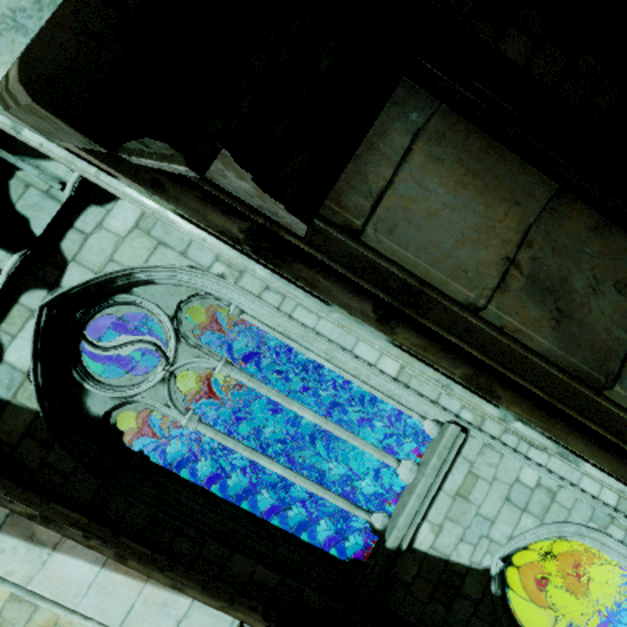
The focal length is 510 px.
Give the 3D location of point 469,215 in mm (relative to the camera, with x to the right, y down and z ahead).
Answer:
(457, -289, 1419)

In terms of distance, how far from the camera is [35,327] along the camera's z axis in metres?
6.70

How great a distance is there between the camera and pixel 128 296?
7.14m

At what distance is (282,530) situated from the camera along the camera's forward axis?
7412mm

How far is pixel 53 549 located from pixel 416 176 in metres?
6.66

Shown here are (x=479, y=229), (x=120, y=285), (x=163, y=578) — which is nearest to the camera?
(x=479, y=229)

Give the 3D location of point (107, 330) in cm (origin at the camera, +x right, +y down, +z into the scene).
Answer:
(-425, 28, 1171)

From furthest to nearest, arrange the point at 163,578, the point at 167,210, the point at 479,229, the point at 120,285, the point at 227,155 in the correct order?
the point at 120,285 > the point at 163,578 > the point at 167,210 > the point at 479,229 > the point at 227,155

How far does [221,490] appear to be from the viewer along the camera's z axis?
7.71 meters

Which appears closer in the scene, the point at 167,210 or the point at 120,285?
the point at 167,210

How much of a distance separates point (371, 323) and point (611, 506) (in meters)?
7.69

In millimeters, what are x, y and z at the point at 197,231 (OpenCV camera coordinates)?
(-642, -488, 3032)

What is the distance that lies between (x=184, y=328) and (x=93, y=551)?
2.71m

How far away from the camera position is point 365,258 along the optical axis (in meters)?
1.53

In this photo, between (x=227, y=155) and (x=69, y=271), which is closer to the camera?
(x=227, y=155)

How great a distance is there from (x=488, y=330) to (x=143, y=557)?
647cm

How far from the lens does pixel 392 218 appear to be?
140cm

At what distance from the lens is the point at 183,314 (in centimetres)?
726

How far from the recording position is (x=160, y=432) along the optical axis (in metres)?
7.73

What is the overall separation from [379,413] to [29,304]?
10791mm

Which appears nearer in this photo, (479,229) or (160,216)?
(479,229)

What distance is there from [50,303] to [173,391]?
6.03 feet

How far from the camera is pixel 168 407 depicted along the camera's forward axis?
7257 millimetres
